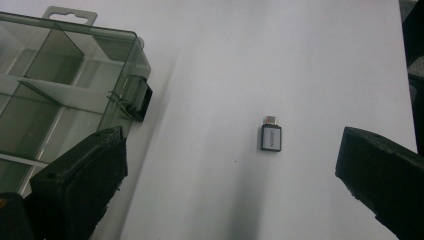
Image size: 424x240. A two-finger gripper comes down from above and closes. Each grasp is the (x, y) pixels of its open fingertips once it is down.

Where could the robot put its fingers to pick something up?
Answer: [[245, 133], [295, 135]]

